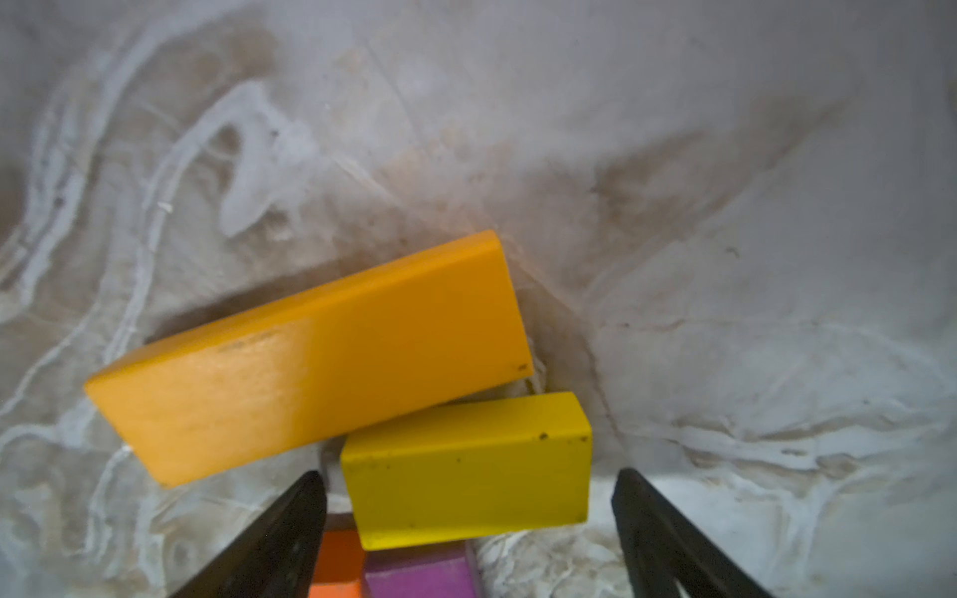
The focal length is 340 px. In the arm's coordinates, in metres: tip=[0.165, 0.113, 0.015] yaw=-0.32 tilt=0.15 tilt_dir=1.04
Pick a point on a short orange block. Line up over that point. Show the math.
Short orange block: at (336, 563)
Spot straight below the gripper: (473, 487)
Error right in the image ≈ -0.040 m
Error up in the image ≈ -0.020 m
Image right, in the arm's axes = (cos(yaw), sin(yaw)) = (cos(-0.32), sin(-0.32)) = (0.949, -0.315)
Image up, in the arm's axes = (-sin(yaw), cos(yaw)) = (0.315, 0.949)
Move = error right · image right + error up · image up = -0.040 · (0.949, -0.315) + (-0.020) · (0.315, 0.949) = (-0.044, -0.006) m
Target = tip + move = (0.165, 0.113) + (-0.044, -0.006) = (0.121, 0.107) m
Length of the move = √((-0.044)² + (-0.006)²) = 0.044 m
Lined up before moving (within 0.02 m)? 0.044 ≥ 0.02, so no
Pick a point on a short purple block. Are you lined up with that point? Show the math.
Short purple block: at (419, 574)
Spot straight below the gripper: (473, 487)
Error right in the image ≈ -0.015 m
Error up in the image ≈ -0.022 m
Image right, in the arm's axes = (cos(yaw), sin(yaw)) = (cos(-0.32), sin(-0.32)) = (0.949, -0.315)
Image up, in the arm's axes = (-sin(yaw), cos(yaw)) = (0.315, 0.949)
Move = error right · image right + error up · image up = -0.015 · (0.949, -0.315) + (-0.022) · (0.315, 0.949) = (-0.021, -0.016) m
Target = tip + move = (0.165, 0.113) + (-0.021, -0.016) = (0.144, 0.097) m
Length of the move = √((-0.021)² + (-0.016)²) = 0.026 m
Lined up (within 0.02 m)? 0.026 ≥ 0.02, so no
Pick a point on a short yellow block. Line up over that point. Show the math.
Short yellow block: at (465, 471)
Spot straight below the gripper: (473, 487)
Error right in the image ≈ -0.002 m
Error up in the image ≈ 0.013 m
Image right, in the arm's axes = (cos(yaw), sin(yaw)) = (cos(-0.32), sin(-0.32)) = (0.949, -0.315)
Image up, in the arm's axes = (-sin(yaw), cos(yaw)) = (0.315, 0.949)
Move = error right · image right + error up · image up = -0.002 · (0.949, -0.315) + 0.013 · (0.315, 0.949) = (0.002, 0.013) m
Target = tip + move = (0.165, 0.113) + (0.002, 0.013) = (0.167, 0.126) m
Length of the move = √(0.002² + 0.013²) = 0.013 m
Lined up before moving (within 0.02 m)? 0.013 < 0.02, so yes
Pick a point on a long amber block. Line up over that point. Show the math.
Long amber block: at (310, 358)
Spot straight below the gripper: (473, 487)
Error right in the image ≈ -0.034 m
Error up in the image ≈ 0.045 m
Image right, in the arm's axes = (cos(yaw), sin(yaw)) = (cos(-0.32), sin(-0.32)) = (0.949, -0.315)
Image up, in the arm's axes = (-sin(yaw), cos(yaw)) = (0.315, 0.949)
Move = error right · image right + error up · image up = -0.034 · (0.949, -0.315) + 0.045 · (0.315, 0.949) = (-0.018, 0.053) m
Target = tip + move = (0.165, 0.113) + (-0.018, 0.053) = (0.147, 0.166) m
Length of the move = √((-0.018)² + 0.053²) = 0.056 m
Lined up before moving (within 0.02 m)? 0.056 ≥ 0.02, so no
